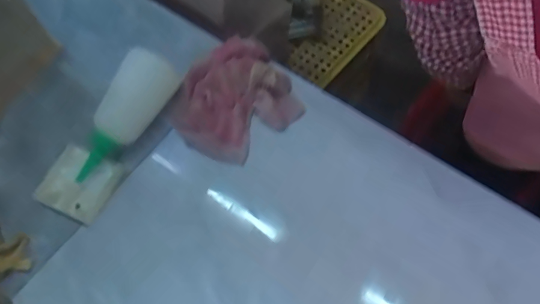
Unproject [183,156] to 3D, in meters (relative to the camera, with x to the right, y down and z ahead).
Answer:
(-0.096, 0.005, 0.482)

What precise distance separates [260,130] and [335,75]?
0.565 m

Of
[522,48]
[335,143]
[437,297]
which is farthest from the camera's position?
[335,143]

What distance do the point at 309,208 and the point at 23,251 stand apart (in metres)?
0.296

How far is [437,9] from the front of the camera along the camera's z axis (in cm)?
42.1

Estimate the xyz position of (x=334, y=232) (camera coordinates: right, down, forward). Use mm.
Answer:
(65, 82, 444)

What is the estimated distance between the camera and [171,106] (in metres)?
0.484

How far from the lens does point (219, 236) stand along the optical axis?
17.65 inches

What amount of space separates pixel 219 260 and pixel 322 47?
0.718 metres

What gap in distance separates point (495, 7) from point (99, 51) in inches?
19.42

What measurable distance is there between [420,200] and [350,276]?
107mm

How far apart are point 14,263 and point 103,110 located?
17.5 centimetres

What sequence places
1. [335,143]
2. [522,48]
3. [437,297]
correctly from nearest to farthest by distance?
[522,48] → [437,297] → [335,143]

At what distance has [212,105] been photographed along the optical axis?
495mm

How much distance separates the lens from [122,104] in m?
0.482

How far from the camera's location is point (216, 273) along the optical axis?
433 millimetres

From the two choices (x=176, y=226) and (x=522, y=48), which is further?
(x=176, y=226)

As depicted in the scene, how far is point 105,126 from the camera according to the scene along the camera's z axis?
0.467 metres

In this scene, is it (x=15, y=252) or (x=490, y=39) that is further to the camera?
(x=15, y=252)

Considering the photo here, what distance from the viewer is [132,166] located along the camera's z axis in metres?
0.475

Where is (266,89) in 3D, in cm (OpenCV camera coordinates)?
(-0.4, -7.1, 49.4)

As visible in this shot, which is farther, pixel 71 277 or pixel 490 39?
pixel 71 277

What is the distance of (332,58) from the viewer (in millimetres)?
1016
